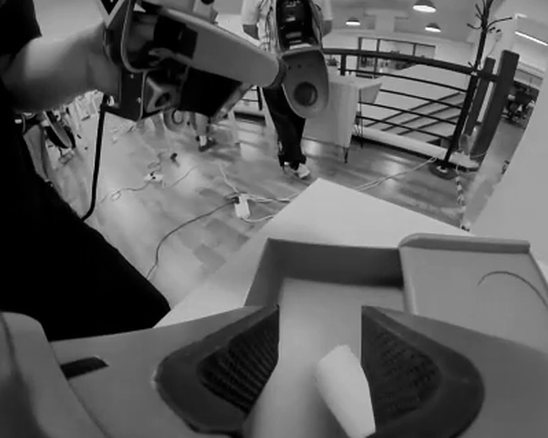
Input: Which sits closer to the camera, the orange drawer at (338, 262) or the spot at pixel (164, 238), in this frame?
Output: The orange drawer at (338, 262)
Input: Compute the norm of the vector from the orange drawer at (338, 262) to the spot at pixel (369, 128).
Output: Roughly 2.60 m
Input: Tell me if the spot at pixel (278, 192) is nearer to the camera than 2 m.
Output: Yes
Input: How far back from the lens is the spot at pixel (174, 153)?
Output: Roughly 2.31 m
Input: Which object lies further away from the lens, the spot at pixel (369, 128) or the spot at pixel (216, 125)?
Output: The spot at pixel (216, 125)
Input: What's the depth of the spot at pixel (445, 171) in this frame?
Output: Roughly 1.59 m
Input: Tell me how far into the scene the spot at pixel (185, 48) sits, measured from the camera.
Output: Roughly 0.12 m
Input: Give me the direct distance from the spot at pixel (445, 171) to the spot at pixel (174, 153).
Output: Roughly 2.97 m
